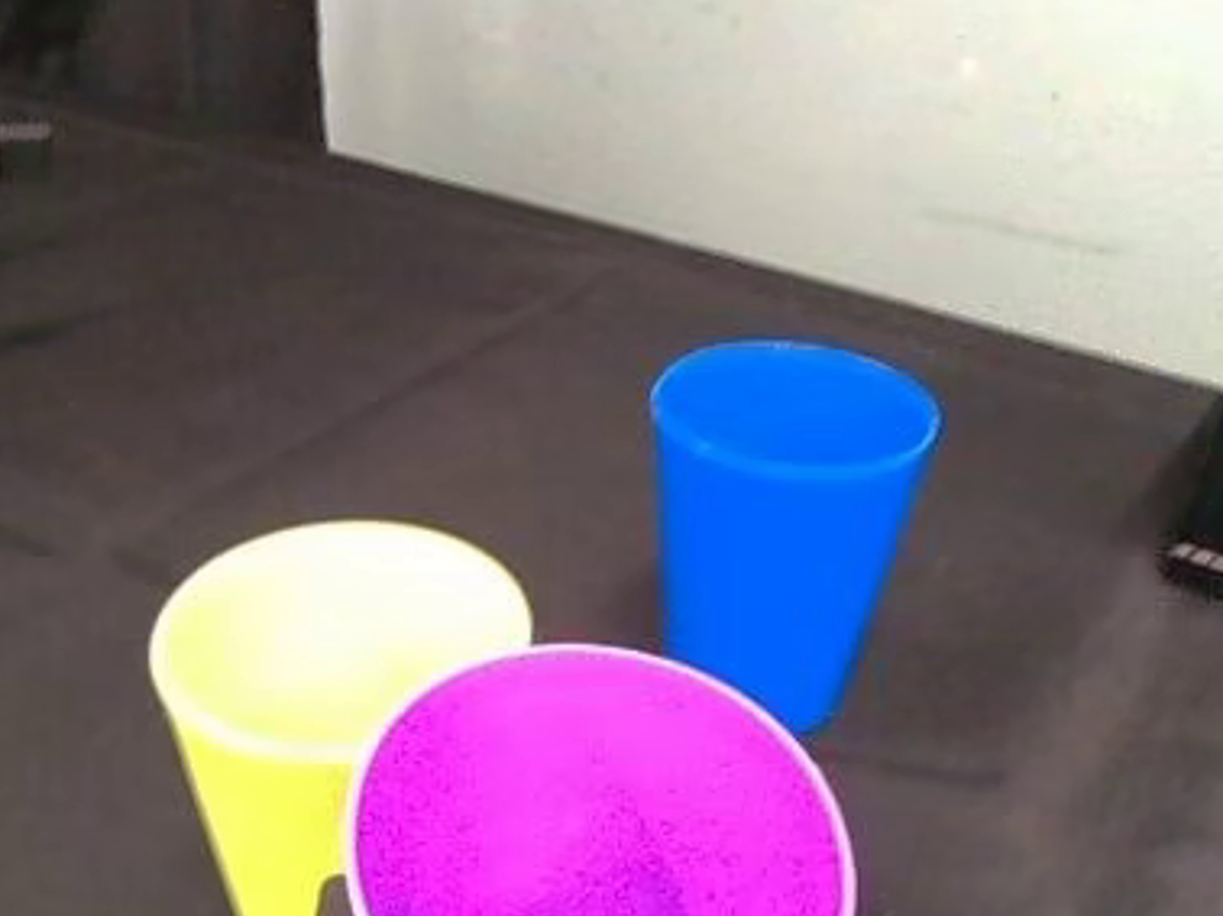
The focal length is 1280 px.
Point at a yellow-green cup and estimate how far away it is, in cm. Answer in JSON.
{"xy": [305, 632], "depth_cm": 24.4}
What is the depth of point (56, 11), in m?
0.918
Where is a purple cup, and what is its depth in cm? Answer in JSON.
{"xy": [600, 869], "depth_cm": 18.3}
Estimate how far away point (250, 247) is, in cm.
59.6
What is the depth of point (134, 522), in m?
0.395
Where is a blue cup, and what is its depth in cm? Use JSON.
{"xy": [745, 496], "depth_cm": 27.1}
